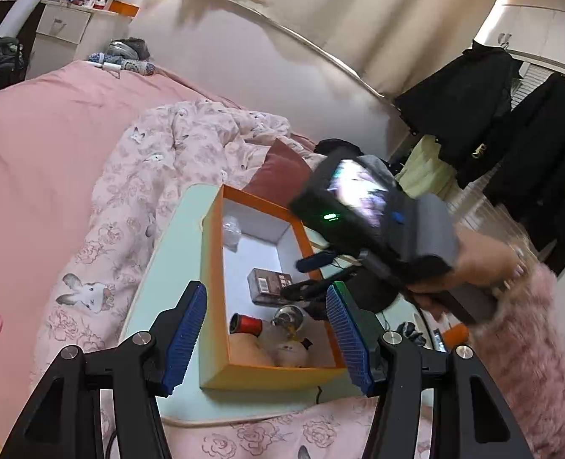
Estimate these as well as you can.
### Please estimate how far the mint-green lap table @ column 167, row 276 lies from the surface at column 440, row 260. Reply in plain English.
It comes to 259 millimeters.

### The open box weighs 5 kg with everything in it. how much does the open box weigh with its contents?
5 kg

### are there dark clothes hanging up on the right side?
Yes, there are

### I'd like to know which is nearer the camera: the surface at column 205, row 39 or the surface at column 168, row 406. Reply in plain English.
Going with the surface at column 168, row 406.

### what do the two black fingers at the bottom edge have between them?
Nothing, the fingers are open and empty.

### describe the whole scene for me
An open box with assorted small items sits on a pale green table on a bed with pink and floral bedding. A hand on the right holds a black gripper device over the box, and clothes hang behind it. Two black gripper fingers come in from the bottom edge.

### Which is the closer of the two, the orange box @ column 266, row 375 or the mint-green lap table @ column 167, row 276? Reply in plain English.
That would be the orange box.

